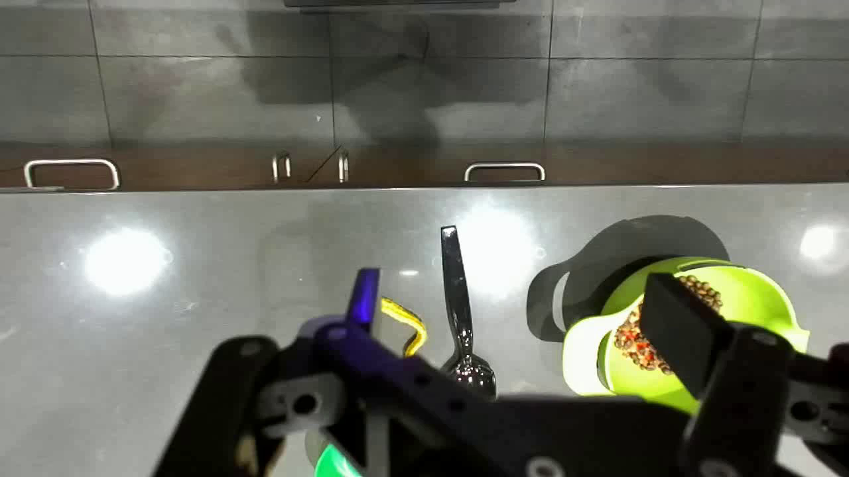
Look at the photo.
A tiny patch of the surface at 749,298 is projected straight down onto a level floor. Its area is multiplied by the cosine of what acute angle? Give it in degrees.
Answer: 47
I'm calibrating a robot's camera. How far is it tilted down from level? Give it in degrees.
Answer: 74
